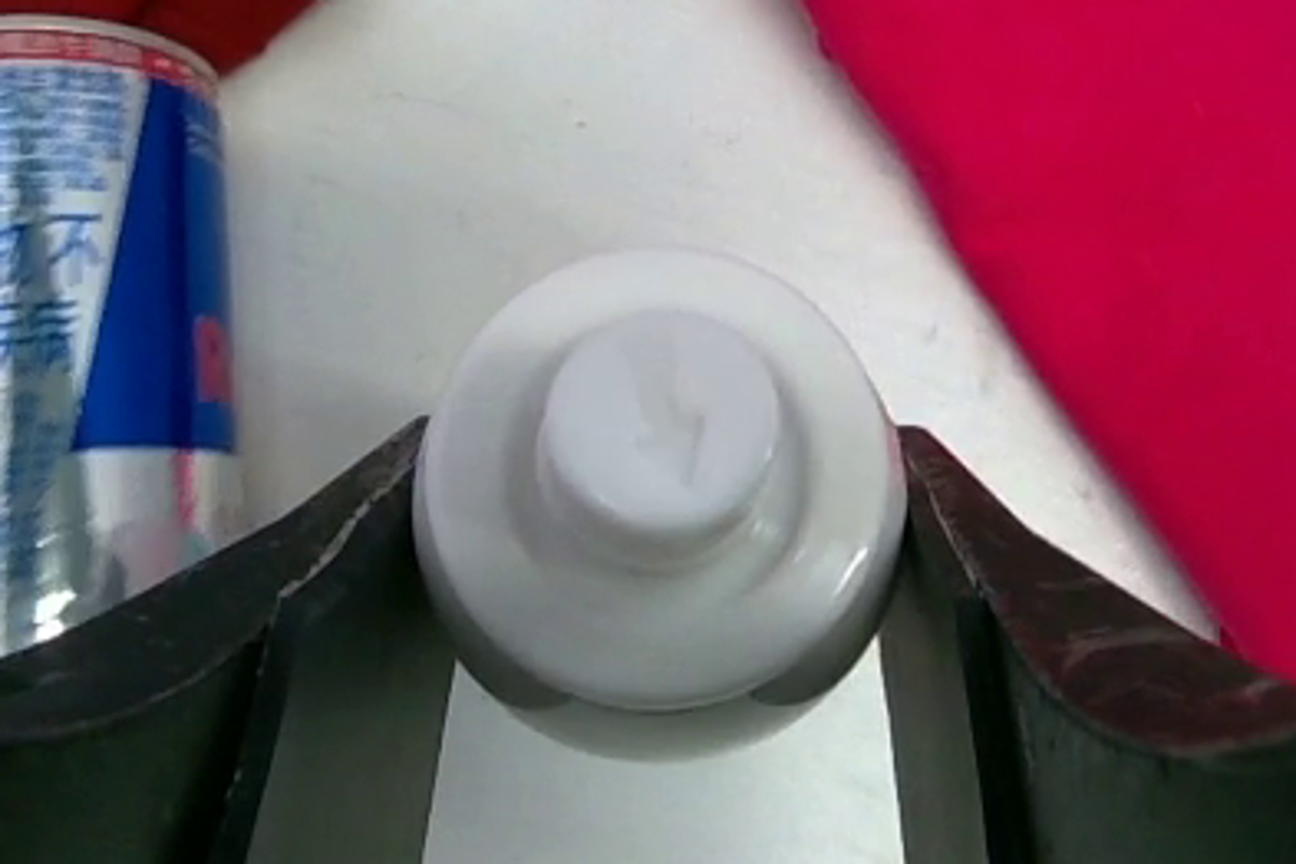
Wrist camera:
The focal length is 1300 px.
I'd like the distance from the camera to the white bottle at (661, 486).
~0.100 metres
Tell me how wide the white bottle at (661, 486) is.
~0.043 metres
